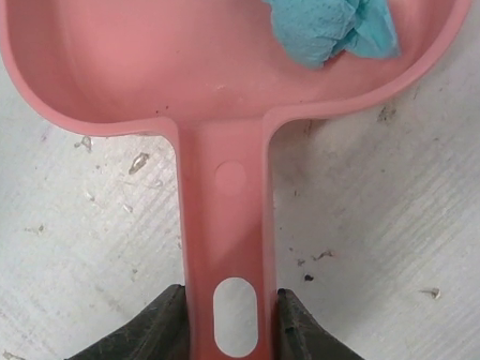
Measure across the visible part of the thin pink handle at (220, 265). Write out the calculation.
True span ≈ 2.5 cm
Edges: (186, 267), (273, 262)
Span in the image = sqrt((273 - 186)^2 + (267 - 262)^2) = 87 px
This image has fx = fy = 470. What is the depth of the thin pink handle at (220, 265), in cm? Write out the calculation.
Depth = focal length * true span / span in the image = 470 * 2.5 / 87 = 13.5 cm
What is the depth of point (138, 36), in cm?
16.4
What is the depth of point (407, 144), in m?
0.164
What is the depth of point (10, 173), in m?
0.197
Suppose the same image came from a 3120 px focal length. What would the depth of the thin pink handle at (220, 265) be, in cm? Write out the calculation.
Depth = focal length * true span / span in the image = 3120 * 2.5 / 87 = 89.7 cm
